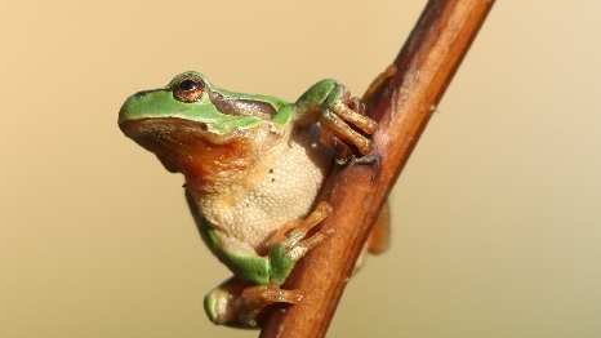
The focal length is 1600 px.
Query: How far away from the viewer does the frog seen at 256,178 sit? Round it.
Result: 20 centimeters
